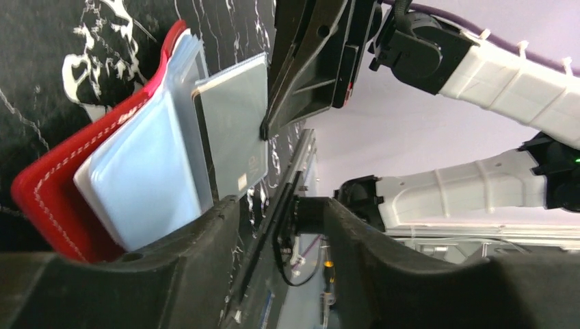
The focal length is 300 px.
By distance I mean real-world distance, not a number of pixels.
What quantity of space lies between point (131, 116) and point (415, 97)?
2.069 ft

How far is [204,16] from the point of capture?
0.239 meters

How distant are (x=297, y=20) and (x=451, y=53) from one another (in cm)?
16.6

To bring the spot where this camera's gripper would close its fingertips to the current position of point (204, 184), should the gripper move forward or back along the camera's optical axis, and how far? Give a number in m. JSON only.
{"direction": "forward", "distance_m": 0.019}

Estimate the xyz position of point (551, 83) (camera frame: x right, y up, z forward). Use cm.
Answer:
(26.1, 8.1, 28.5)

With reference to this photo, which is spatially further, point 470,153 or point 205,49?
point 470,153

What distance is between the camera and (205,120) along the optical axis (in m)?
0.148

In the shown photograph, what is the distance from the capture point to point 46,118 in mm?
116

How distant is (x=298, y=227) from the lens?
0.481m

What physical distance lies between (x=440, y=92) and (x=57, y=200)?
0.322 meters

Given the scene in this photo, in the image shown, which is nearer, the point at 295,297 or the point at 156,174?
the point at 156,174

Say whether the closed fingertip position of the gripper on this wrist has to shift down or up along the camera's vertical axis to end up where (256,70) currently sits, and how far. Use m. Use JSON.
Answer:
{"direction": "up", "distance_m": 0.072}

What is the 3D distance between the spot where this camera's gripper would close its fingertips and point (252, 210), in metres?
0.187

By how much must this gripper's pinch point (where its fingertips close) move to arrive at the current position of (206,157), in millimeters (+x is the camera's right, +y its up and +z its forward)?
(-40, 23, 12)

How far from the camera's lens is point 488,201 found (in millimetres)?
381

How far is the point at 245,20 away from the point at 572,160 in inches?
15.80

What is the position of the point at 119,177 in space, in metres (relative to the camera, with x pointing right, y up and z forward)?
(-0.057, -0.004, 0.101)

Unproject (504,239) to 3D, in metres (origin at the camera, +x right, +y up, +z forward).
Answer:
(0.555, -0.182, 0.738)

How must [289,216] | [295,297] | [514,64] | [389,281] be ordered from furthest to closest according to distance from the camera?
[295,297], [289,216], [514,64], [389,281]

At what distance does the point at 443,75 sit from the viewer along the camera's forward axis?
0.949ft

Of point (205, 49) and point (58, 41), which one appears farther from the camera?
point (205, 49)

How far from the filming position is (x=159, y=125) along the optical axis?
0.400 ft

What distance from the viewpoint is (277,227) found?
1.372 feet

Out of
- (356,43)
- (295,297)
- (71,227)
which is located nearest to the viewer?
(71,227)

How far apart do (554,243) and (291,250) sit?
70.0 cm

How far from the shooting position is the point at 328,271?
0.845m

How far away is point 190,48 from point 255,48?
208mm
